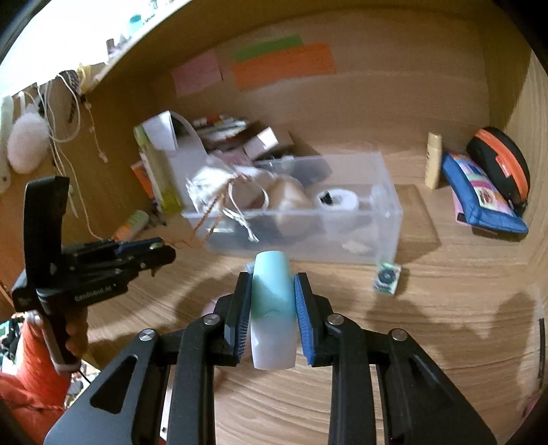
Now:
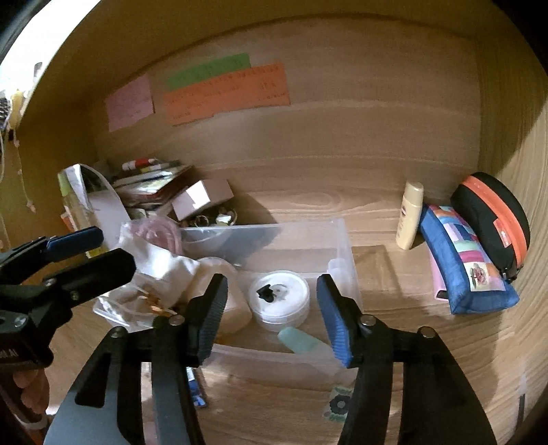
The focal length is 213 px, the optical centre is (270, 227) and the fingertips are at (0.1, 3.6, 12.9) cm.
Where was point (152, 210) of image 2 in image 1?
[228, 152]
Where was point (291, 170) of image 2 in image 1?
[339, 123]
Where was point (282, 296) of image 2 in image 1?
[338, 201]
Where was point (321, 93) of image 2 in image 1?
[359, 65]
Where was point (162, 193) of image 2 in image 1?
[237, 138]
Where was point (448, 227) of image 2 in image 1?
[462, 165]
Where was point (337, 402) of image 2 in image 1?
[384, 275]
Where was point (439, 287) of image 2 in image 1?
[458, 210]
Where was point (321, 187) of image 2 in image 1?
[363, 137]
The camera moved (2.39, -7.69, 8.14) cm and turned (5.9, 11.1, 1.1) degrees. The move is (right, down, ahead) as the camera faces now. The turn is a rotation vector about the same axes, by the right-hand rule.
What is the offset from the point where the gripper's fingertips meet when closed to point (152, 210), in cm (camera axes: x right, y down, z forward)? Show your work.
In image 1: (228, 152)
Lens distortion: too large to triangulate
Depth ≈ 28.9 cm
Right of the camera ≈ -18.1 cm
Down from the camera ≈ -2.8 cm
From the fingertips = (right, down, depth) − fingertips = (-18.1, -2.8, 28.9) − (0.1, 3.6, 12.9) = (-18.2, -6.4, 16.0) cm
Between the fingers? no
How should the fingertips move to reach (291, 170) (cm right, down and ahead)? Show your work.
In image 1: (339, 123)
Lens distortion: too large to triangulate
Depth ≈ 31.3 cm
Right of the camera ≈ 3.2 cm
Down from the camera ≈ -8.7 cm
From the fingertips = (right, down, depth) − fingertips = (3.2, -8.7, 31.3) − (0.1, 3.6, 12.9) = (3.1, -12.3, 18.4) cm
Between the fingers? no
